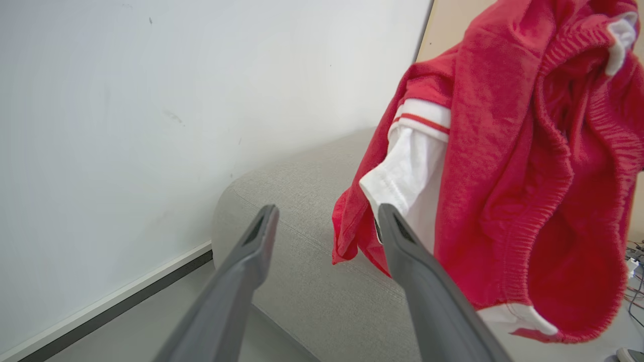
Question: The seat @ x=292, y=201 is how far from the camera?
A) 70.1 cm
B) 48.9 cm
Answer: B

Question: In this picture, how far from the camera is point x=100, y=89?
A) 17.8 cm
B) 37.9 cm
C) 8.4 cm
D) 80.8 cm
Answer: B

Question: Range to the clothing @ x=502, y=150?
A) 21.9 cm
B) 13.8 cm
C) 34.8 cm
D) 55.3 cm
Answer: B

